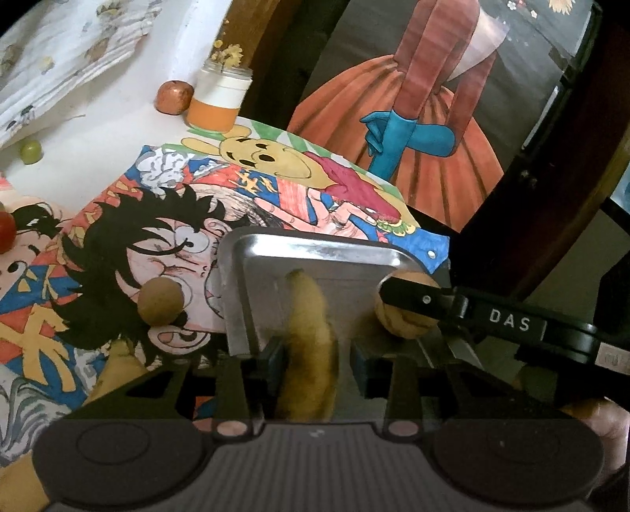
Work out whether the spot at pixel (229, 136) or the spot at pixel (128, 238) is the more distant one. The spot at pixel (229, 136), I'd say.
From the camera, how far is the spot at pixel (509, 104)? Approximately 560 mm.
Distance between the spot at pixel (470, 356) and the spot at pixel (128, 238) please My estimate is 288 mm.
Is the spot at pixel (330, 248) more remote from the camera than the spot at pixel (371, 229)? no
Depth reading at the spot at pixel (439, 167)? The camera is 706 mm from the spot at pixel (439, 167).
